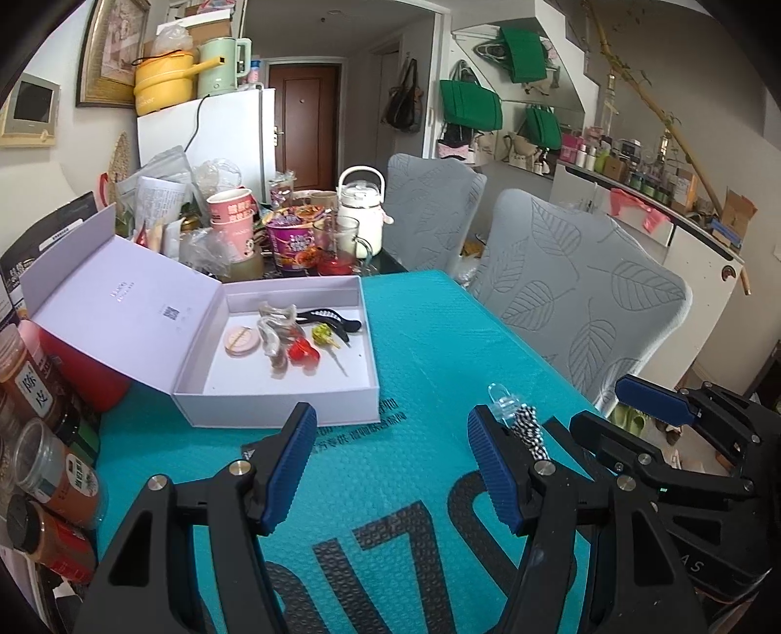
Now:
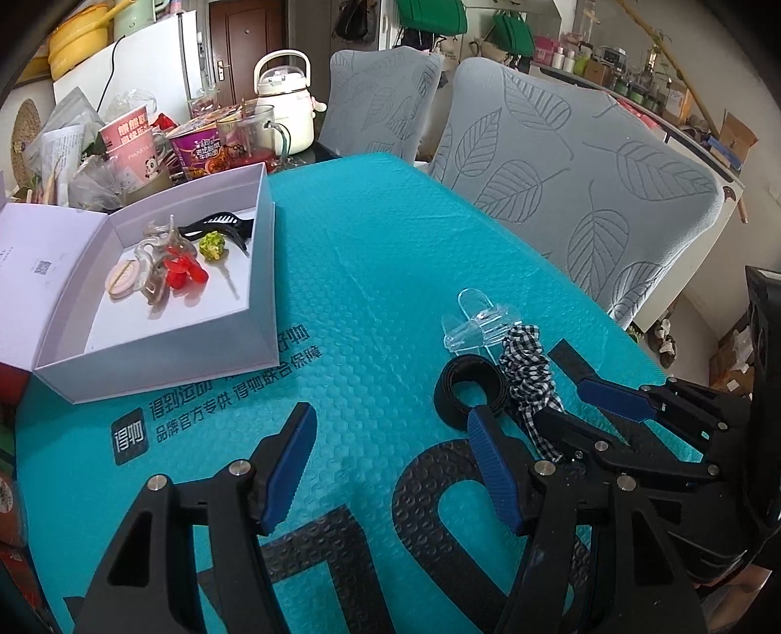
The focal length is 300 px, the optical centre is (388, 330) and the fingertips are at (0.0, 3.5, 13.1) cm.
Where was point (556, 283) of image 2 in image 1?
[553, 380]
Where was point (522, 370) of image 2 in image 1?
[523, 431]
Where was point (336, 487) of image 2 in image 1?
[414, 494]
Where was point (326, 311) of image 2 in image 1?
[407, 391]
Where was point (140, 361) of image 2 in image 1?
[270, 408]
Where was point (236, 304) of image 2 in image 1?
[347, 380]
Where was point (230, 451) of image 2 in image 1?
[348, 470]
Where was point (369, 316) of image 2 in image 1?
[434, 397]
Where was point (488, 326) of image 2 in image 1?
[506, 406]
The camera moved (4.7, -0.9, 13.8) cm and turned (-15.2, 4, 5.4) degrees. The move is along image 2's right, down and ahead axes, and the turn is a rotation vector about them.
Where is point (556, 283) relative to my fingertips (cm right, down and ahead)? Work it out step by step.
Match in image 1: (553, 380)
Lens distortion: too large to triangulate
Depth ≈ 24.3 cm
Right of the camera ≈ 15.4 cm
Down from the camera ≈ -4.3 cm
From the fingertips = (right, down, depth) - fingertips = (15.4, -4.3, 24.3) - (0.0, 3.5, 13.1) = (15.4, -7.8, 11.2) cm
Between the fingers? no
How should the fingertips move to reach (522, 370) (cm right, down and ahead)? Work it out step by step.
Match in image 1: (523, 431)
Lens distortion: too large to triangulate
Depth ≈ 16.8 cm
Right of the camera ≈ 8.1 cm
Down from the camera ≈ 2.5 cm
From the fingertips = (right, down, depth) - fingertips = (8.1, 2.5, 16.8) - (0.0, 3.5, 13.1) = (8.1, -1.0, 3.7) cm
Between the fingers? no
